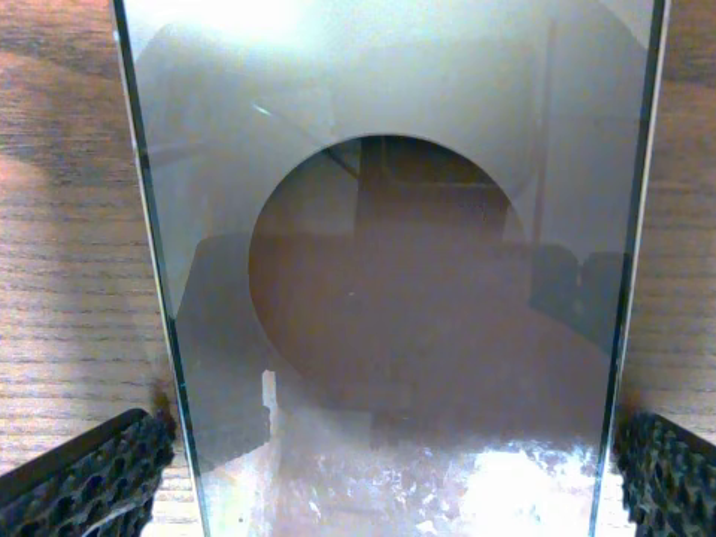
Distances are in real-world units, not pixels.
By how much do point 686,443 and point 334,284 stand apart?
2.57 inches

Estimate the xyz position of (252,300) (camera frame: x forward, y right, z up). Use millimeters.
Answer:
(88, -19, -6)

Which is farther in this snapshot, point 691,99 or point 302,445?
point 302,445

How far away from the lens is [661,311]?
0.085m

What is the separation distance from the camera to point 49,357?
0.322 feet

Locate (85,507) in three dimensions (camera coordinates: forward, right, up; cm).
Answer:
(7.8, -4.2, -3.7)

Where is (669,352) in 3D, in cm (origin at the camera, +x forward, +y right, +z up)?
(8.7, 5.9, -1.6)

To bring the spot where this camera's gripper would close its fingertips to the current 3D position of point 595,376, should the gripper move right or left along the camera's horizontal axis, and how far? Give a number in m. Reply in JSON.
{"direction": "right", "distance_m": 0.038}

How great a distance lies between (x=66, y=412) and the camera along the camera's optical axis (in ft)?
0.334

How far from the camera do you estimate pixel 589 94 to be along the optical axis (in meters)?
0.074

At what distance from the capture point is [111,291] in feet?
0.305

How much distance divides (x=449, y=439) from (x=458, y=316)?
2.5 centimetres

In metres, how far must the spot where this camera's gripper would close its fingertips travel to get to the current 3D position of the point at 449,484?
0.015

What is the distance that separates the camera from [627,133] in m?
0.076

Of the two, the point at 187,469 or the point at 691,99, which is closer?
the point at 691,99

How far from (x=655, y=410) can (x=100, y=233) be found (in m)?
0.110

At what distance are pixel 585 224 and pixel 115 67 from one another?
82 mm

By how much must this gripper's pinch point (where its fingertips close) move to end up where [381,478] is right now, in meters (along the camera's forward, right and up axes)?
(0.001, -0.002, -0.008)

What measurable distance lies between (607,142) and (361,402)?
0.207 ft

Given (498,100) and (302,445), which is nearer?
(498,100)

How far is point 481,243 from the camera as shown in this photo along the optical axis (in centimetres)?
8.2

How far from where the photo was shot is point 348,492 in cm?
9.8

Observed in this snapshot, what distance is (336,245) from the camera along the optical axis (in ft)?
0.276
